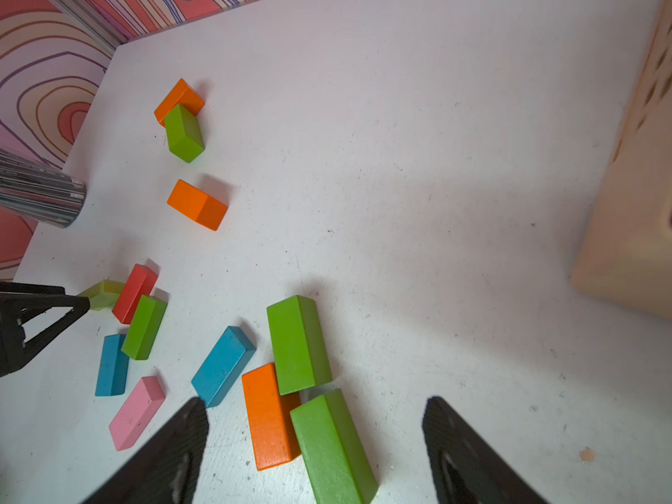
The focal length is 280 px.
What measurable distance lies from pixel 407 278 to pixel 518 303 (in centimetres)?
6.9

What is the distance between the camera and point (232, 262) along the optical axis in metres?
0.28

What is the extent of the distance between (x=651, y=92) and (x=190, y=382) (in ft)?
1.22

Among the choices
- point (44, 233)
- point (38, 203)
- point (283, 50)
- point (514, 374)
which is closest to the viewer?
point (514, 374)

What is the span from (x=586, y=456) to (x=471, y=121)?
207 millimetres

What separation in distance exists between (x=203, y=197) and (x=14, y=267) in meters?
0.55

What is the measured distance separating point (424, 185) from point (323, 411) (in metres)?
0.17

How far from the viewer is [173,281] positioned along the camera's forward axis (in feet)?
1.02

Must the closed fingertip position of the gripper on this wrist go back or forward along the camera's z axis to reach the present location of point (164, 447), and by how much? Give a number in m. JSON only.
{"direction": "back", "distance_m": 0.026}

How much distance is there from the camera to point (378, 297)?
216mm

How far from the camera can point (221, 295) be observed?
27.7cm

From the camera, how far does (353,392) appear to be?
20.5 cm

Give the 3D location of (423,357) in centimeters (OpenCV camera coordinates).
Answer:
(5.8, 6.6, 19.4)

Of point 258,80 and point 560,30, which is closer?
point 560,30

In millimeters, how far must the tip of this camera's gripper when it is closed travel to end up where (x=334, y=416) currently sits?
98

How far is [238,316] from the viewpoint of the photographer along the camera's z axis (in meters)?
0.26

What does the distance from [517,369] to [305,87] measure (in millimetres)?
304

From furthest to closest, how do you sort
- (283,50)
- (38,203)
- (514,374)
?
(38,203), (283,50), (514,374)

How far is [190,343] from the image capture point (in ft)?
0.91

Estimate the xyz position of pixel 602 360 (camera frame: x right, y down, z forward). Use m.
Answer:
(0.143, 0.054, 0.162)

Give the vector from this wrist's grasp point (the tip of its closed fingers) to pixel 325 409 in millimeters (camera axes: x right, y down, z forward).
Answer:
(-2, 44, 86)

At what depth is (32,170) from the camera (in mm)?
394

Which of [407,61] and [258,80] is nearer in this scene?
[407,61]

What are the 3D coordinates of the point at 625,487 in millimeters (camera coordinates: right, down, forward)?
(140, 106, 147)

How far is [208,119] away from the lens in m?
0.37

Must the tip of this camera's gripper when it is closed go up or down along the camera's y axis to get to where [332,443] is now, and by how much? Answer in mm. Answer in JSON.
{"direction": "down", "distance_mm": 60}

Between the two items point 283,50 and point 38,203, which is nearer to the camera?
point 283,50
